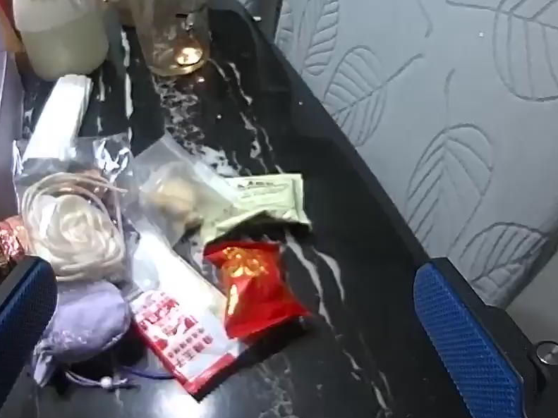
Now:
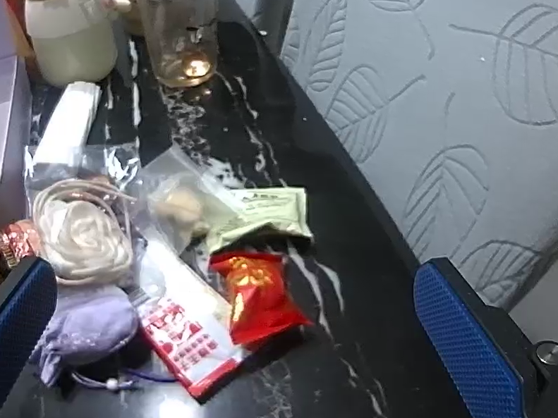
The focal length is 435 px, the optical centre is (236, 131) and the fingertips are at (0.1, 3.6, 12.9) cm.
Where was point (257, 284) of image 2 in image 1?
[252, 275]
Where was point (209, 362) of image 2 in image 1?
[205, 357]
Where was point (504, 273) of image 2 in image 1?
[511, 257]
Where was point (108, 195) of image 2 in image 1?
[98, 188]
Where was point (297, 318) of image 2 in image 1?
[296, 309]
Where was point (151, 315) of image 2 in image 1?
[144, 310]
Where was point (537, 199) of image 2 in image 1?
[544, 177]
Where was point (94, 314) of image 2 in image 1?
[86, 310]
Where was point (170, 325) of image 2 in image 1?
[164, 319]
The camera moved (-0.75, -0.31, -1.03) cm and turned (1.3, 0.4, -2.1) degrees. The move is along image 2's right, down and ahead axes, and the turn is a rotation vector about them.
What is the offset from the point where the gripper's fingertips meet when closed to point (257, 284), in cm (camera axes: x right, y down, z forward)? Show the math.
Match in image 1: (252, 275)
Lens distortion: too large to triangulate
Depth by eye: about 24.1 cm
Right of the camera: about 1.2 cm
Down from the camera: about 8.9 cm
Offset = (right, down, depth) - fingertips = (1.2, 8.9, 24.1) - (0.1, 3.6, 12.9) = (1.1, 5.3, 11.2) cm
Between the fingers? no
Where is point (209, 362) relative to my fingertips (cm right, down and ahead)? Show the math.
Match in image 1: (205, 357)
Lens distortion: large, but it mostly cancels out here
With the camera's turn undone = (205, 357) rotated by (-1.3, -0.4, 2.1) degrees = (193, 368)
Disparity in x = 193 - 209 = -16 px
Pixels from centre = 193 - 236 = -43 px
Depth = (focal length * move right - pixels from centre * move ahead) / disparity = (435 * (-0.75) - (-43) * (-1.03)) / (-16) = (-326.25 - 44.29) / (-16) = -370.54 / (-16) = 23.2 cm
Right of the camera: about -1.6 cm
Down from the camera: about 13.8 cm
Offset = (right, down, depth) - fingertips = (-1.6, 13.8, 23.2) - (0.1, 3.6, 12.9) = (-1.7, 10.2, 10.3) cm
Between the fingers? no
